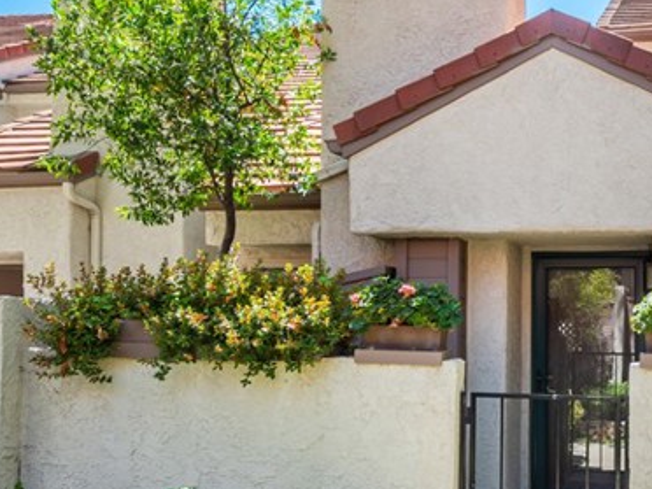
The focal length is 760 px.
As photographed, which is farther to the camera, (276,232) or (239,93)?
(276,232)

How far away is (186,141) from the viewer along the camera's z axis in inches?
369

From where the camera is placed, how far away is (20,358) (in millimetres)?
7795

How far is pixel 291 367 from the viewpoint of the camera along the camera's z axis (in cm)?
647

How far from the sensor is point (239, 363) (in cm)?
666

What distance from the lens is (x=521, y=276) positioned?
8860 mm

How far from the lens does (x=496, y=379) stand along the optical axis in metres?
8.47

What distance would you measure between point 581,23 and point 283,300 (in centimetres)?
391

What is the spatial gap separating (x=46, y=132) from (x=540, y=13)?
9.23m

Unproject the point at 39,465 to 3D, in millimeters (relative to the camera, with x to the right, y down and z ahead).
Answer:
(-2369, 1968, 7714)

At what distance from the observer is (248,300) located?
6.66 m

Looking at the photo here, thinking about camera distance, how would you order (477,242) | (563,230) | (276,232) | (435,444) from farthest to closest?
(276,232) → (477,242) → (563,230) → (435,444)

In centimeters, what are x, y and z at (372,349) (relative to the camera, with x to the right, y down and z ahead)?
(42, 86, 632)

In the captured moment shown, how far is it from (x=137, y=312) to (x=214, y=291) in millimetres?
793

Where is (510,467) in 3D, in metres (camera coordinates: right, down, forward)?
(2.15, 2.61, 8.61)

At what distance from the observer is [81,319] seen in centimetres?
728

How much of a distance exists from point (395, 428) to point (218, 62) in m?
4.93

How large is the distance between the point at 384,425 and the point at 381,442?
144mm

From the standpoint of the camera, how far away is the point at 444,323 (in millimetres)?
6099

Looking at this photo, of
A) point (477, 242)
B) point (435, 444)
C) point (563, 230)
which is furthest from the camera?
point (477, 242)

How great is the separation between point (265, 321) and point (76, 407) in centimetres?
219

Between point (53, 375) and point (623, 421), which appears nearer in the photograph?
point (623, 421)

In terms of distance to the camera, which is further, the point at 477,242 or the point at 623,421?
the point at 477,242
